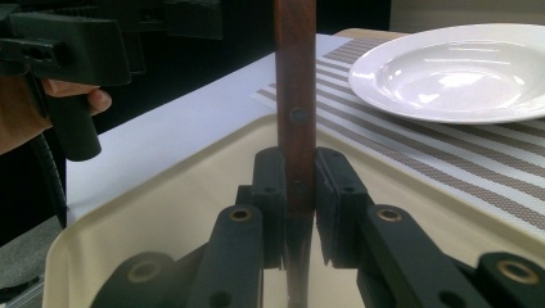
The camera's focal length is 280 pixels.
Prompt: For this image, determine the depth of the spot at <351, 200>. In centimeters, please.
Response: 7.0 centimeters

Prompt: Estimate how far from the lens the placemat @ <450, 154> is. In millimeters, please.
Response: 231 millimeters

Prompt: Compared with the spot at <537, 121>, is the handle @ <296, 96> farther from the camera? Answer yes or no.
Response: no

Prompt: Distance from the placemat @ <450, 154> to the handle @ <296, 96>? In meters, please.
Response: 0.203 meters

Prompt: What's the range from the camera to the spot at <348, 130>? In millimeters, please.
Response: 291 millimeters

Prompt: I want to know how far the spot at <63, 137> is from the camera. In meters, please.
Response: 0.215 meters

